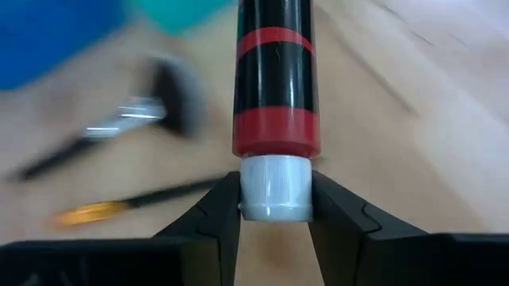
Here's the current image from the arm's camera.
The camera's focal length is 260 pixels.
left or right: which way does the blue basket located at 50,28 go to reach the white cap located at 274,174? Answer: right
To bring the paint bottle to the blue basket located at 50,28, should the robot move it toward the left or the right side of the image? Answer: left
Using the white cap located at 274,174 as the baseline, is the blue basket located at 50,28 farther from the camera or closer to it? Answer: farther
Is the white cap located at 274,174 narrower than 6cm or not? Write 1 for yes and 0 for no. Answer: 1
Direction in the image for moving the white cap located at 274,174 to the paint bottle? Answer up or down. Answer: up
To reach where the paint bottle sits, must the blue basket located at 50,28 move closer to the camera or farther from the camera? Answer: closer
Toward the paint bottle, does the blue basket located at 50,28 need to move up or down in the image? Answer: down
